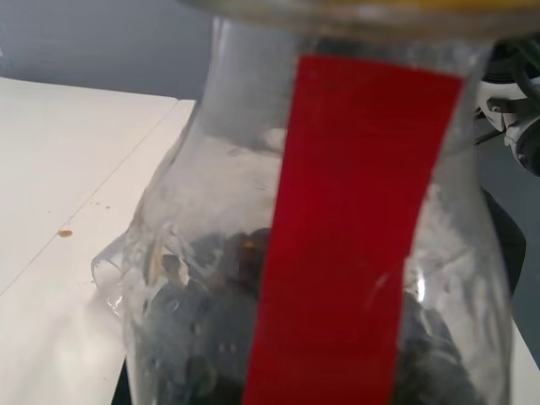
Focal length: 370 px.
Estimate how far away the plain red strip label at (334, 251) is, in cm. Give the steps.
True span ≈ 2.1 cm
Endpoints: (270, 241), (403, 263)
Apparent span = √((403 - 270)² + (263 - 241)²) = 135 px
Depth = focal length × true span / apparent span = 370 × 2.1 / 135 = 5.8 cm
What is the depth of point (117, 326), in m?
0.260
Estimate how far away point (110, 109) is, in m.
0.591
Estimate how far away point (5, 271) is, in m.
0.300
